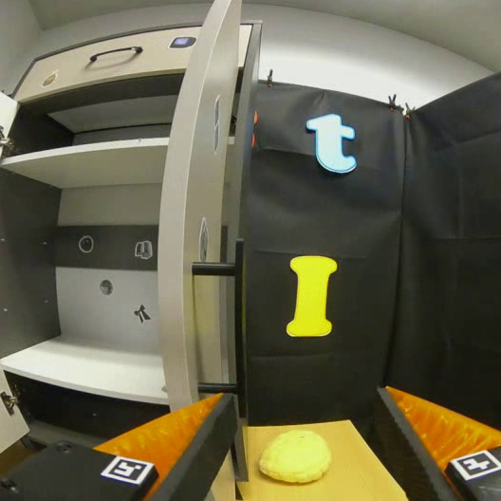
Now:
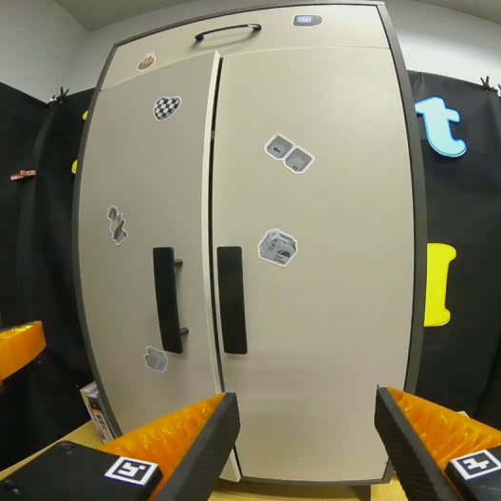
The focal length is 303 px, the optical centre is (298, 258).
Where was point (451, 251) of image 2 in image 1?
[331, 264]
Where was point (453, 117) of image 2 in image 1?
[347, 134]
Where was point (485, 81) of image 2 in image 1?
[392, 99]
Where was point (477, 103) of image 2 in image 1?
[378, 121]
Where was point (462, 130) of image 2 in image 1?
[355, 147]
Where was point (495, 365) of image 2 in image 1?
[386, 376]
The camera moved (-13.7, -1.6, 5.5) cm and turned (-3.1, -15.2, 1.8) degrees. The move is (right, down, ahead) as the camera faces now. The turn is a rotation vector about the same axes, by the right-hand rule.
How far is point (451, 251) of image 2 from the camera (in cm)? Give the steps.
In image 1: (331, 264)
Lens distortion: too large to triangulate
Depth by eye: about 100.2 cm
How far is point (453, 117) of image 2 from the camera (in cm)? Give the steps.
In image 1: (347, 134)
Lens distortion: too large to triangulate
Depth by eye: about 97.5 cm
